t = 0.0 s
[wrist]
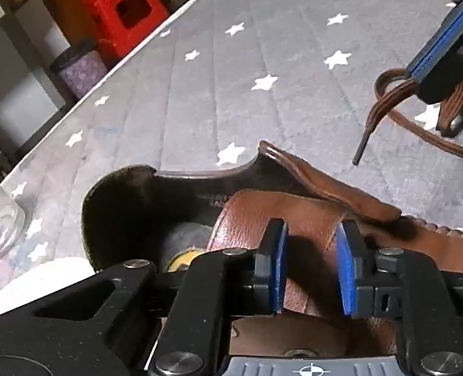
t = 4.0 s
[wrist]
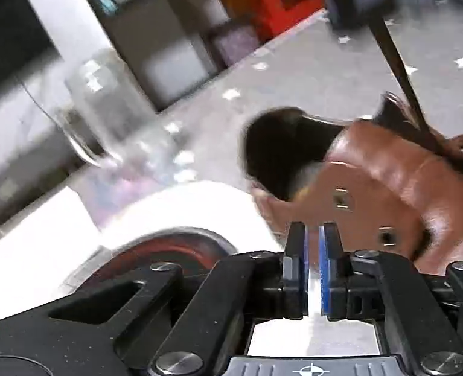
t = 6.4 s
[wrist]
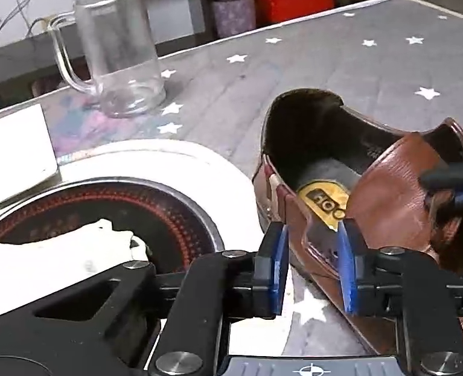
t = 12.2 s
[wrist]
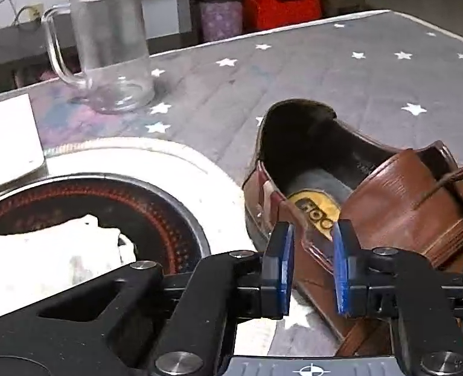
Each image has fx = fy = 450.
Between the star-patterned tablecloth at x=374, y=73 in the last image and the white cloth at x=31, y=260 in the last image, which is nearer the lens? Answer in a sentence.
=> Between the white cloth at x=31, y=260 in the last image and the star-patterned tablecloth at x=374, y=73 in the last image, the one that comes first in depth is the white cloth.
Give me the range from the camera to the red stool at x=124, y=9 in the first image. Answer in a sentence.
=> The z-distance from the camera to the red stool at x=124, y=9 in the first image is 212.0 centimeters.
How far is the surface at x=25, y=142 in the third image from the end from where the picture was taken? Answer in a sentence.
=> The range from the camera to the surface at x=25, y=142 in the third image from the end is 233.6 centimeters.
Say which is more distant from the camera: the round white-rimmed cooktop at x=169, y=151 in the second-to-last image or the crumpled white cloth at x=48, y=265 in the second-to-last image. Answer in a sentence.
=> Depth comparison of the round white-rimmed cooktop at x=169, y=151 in the second-to-last image and the crumpled white cloth at x=48, y=265 in the second-to-last image: the farther is the round white-rimmed cooktop.
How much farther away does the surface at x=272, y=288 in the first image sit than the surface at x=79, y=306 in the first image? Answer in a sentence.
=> From the camera, the surface at x=272, y=288 in the first image is more distant than the surface at x=79, y=306 in the first image by 2.0 centimeters.
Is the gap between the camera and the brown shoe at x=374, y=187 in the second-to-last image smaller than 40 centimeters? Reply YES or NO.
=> YES
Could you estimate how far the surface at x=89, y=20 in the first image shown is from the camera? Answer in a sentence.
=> In camera coordinates, the surface at x=89, y=20 in the first image shown has a depth of 217.7 centimeters.
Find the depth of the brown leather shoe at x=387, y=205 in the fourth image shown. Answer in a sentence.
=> The scene depth at the brown leather shoe at x=387, y=205 in the fourth image shown is 20.4 centimeters.
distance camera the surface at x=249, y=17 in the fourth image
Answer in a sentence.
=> Measured from the camera, the surface at x=249, y=17 in the fourth image is 224.5 centimeters away.
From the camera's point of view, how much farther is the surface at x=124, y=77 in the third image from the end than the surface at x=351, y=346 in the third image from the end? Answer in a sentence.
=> The additional distance from the camera to the surface at x=124, y=77 in the third image from the end, beyond the surface at x=351, y=346 in the third image from the end, is 24.6 centimeters.
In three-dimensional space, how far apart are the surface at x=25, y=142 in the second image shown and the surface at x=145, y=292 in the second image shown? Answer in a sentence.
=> The estimated distance from the surface at x=145, y=292 in the second image shown to the surface at x=25, y=142 in the second image shown is 253.2 centimeters.
